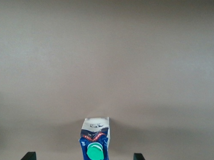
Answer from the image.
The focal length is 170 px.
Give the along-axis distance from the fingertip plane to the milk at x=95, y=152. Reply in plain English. Only counting the approach direction, the milk at x=95, y=152 is forward of the fingertip plane by 16.0 cm.
